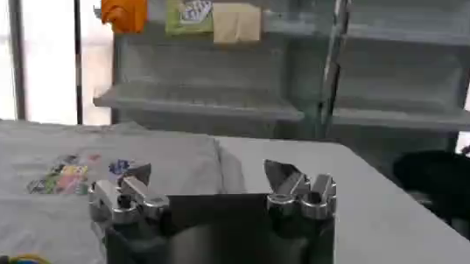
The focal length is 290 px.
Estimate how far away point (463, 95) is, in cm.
159.4
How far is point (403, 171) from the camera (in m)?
1.415
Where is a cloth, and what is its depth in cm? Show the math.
Location: (122, 6)
Opposite edges: (101, 13), (146, 13)
Size in the image = 146 − 101 = 45 px
True size ≈ 17.8 cm
Depth = focal length × true size ÷ size in the image = 290 × 17.8 ÷ 45 = 114.7 cm
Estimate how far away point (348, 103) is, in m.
1.466
